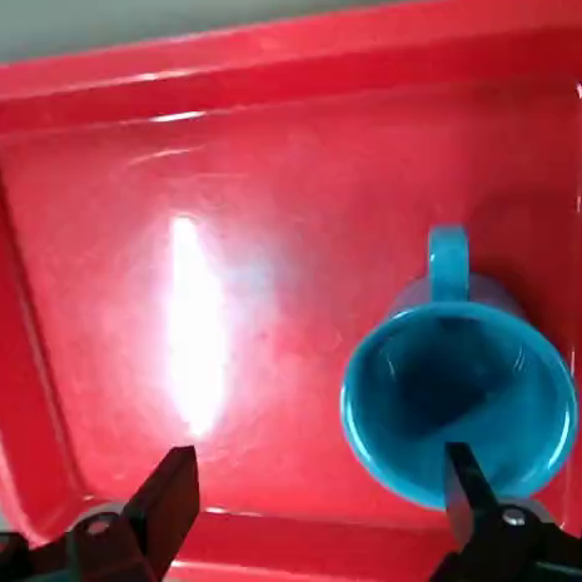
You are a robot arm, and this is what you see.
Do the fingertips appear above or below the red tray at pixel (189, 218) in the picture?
In the picture, the fingertips are below the red tray at pixel (189, 218).
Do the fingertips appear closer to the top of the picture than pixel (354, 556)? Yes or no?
Yes.
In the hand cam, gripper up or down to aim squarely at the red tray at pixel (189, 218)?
To be aimed dead at the red tray, I should move in my camera view up.
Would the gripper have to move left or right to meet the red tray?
Relative to my fingers, the red tray is on my left.
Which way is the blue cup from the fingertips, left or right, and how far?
The TCP must translate sideways to align with the blue cup, by 5.5 centimeters right.
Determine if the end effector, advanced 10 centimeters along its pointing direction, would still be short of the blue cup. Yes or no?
No
